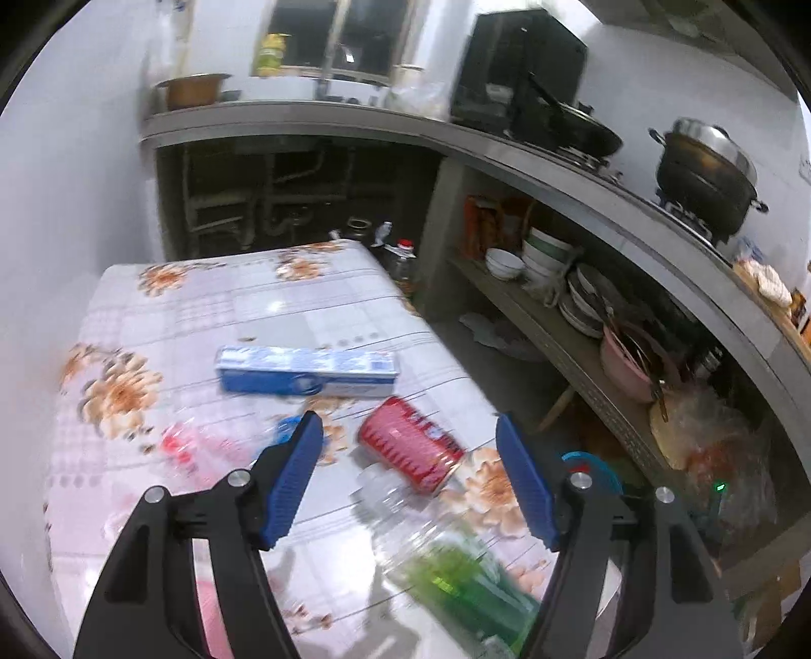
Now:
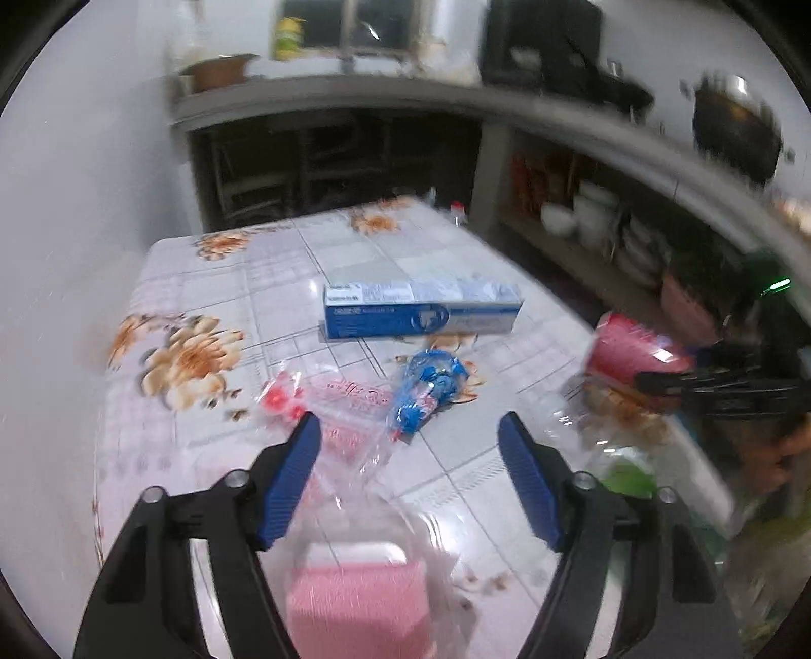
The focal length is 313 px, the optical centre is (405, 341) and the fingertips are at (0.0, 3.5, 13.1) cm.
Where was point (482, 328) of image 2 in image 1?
[359, 394]
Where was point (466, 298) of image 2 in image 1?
[338, 368]
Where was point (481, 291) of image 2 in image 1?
[356, 361]
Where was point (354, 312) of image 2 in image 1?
[239, 374]
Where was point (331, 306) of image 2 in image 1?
[220, 368]
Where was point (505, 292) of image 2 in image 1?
[380, 363]
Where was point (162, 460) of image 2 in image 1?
[93, 478]
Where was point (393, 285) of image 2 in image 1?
[276, 351]
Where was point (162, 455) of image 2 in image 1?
[94, 474]
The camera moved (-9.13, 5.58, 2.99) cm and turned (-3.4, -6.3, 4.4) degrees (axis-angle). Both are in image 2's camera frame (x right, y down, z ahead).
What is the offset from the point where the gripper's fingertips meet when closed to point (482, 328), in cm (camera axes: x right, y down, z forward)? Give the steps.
In image 1: (359, 394)
Lens distortion: small
Corrected for the turn = (359, 394) rotated by (3.4, 6.3, -4.4) degrees = (397, 377)
Disparity in x = 397 − 482 = -85 px
Pixels from centre = 397 − 405 = -8 px
Depth = (focal length × move right − pixels from centre × move ahead) ÷ disparity = (313 × (-9.13) − (-8) × 2.99) ÷ (-85) = (-2857.69 − (-23.92)) ÷ (-85) = -2833.77 ÷ (-85) = 33.3 cm
Right of the camera ≈ 8.4 cm
Down from the camera ≈ -1.4 cm
Offset = (right, down, depth) − fingertips = (8.4, -1.4, 33.3) − (0.0, 3.5, 13.1) = (8.4, -4.9, 20.2) cm
Between the fingers? no
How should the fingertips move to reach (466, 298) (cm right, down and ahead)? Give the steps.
In image 1: (338, 368)
Lens distortion: small
Corrected for the turn = (338, 368) rotated by (3.4, 6.3, -4.4) degrees = (375, 353)
Disparity in x = 375 − 466 = -91 px
Pixels from centre = 375 − 405 = -30 px
Depth = (focal length × move right − pixels from centre × move ahead) ÷ disparity = (313 × (-9.13) − (-30) × 2.99) ÷ (-91) = (-2857.69 − (-89.7)) ÷ (-91) = -2767.99 ÷ (-91) = 30.4 cm
Right of the camera ≈ 6.1 cm
Down from the camera ≈ -4.3 cm
Offset = (right, down, depth) − fingertips = (6.1, -4.3, 30.4) − (0.0, 3.5, 13.1) = (6.1, -7.8, 17.3) cm
Between the fingers? no
